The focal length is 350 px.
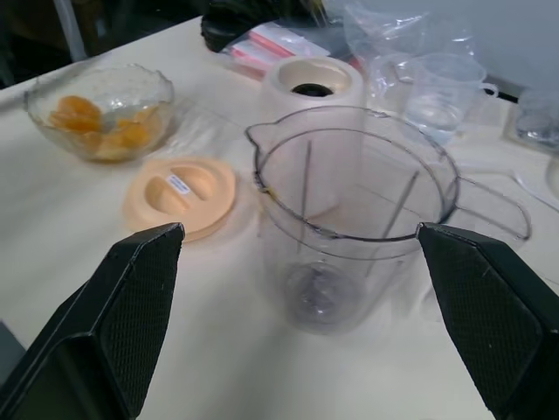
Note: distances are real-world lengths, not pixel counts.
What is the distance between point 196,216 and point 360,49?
1.504 feet

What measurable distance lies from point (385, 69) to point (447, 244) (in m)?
0.575

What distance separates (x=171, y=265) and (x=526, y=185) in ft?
1.740

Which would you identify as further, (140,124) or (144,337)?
(140,124)

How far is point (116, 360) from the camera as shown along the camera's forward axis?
0.060 m

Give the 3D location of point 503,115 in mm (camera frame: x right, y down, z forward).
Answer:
(392, -165, 597)

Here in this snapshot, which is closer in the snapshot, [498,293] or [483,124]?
[498,293]

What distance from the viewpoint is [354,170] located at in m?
0.295

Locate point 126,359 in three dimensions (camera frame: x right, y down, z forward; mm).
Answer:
(-28, 27, 63)

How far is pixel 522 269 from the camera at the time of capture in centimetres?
6.8

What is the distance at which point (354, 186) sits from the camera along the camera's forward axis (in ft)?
1.002

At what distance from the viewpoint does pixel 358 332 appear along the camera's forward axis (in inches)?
12.63

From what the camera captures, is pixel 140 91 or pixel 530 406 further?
pixel 140 91

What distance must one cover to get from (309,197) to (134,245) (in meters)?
0.246

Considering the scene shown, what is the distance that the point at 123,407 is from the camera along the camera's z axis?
0.062m

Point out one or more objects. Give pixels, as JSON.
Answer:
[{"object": "blender jar", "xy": [354, 219]}]

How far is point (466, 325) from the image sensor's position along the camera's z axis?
77 millimetres

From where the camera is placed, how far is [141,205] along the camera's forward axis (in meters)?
0.389
